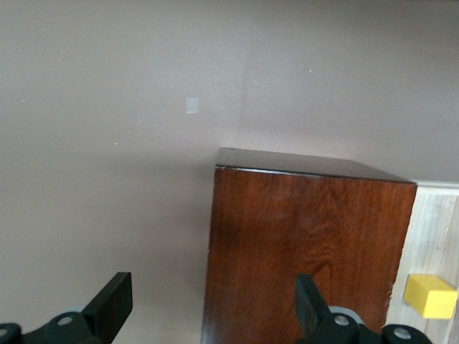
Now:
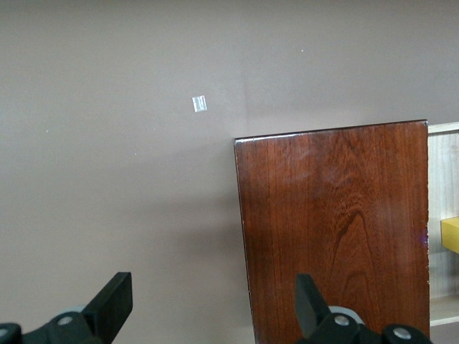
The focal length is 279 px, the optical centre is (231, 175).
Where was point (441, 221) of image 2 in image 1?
[408, 276]
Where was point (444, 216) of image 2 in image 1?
[413, 271]
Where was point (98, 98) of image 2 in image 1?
[85, 77]
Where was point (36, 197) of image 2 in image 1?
[1, 168]
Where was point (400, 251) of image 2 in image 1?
[360, 307]
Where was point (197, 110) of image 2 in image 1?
[189, 110]
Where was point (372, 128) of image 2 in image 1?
[360, 182]
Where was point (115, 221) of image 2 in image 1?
[82, 207]
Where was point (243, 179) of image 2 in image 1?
[216, 208]
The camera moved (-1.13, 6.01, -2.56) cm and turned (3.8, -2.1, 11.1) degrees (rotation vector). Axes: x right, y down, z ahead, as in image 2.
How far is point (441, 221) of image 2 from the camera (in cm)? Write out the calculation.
Same point in image 1: (408, 276)
Lens distortion: small
With the camera's turn undone = (408, 276) rotated by (-3.8, 2.1, -11.1) degrees = (446, 261)
Shift in y = 261 - 221 = 40 px
Pixels from centre = 261 - 175 = 86 px
Depth = (focal length × move down - pixels from centre × move ahead) / shift = (279 × 6.01 - 86 × (-2.56)) / 40 = (1676.79 - (-220.16)) / 40 = 1896.95 / 40 = 47.4 cm
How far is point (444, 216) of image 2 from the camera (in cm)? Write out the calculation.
Same point in image 1: (413, 271)
Lens distortion: small
With the camera's turn undone = (413, 271) rotated by (-3.8, 2.1, -11.1) degrees = (450, 255)
Shift in y = 255 - 216 = 39 px
Pixels from centre = 255 - 175 = 80 px
Depth = (focal length × move down - pixels from centre × move ahead) / shift = (279 × 6.01 - 80 × (-2.56)) / 39 = (1676.79 - (-204.8)) / 39 = 1881.59 / 39 = 48.2 cm
